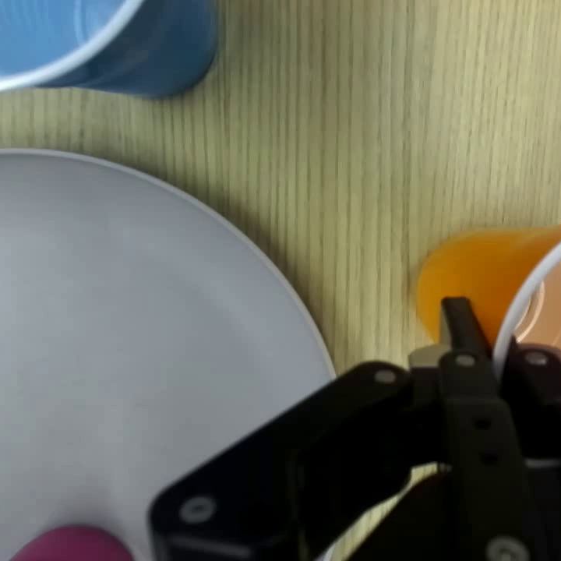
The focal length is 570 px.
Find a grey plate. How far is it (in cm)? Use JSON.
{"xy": [96, 311], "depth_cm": 25.1}
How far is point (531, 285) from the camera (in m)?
0.137
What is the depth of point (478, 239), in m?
0.212
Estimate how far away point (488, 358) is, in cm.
13.4
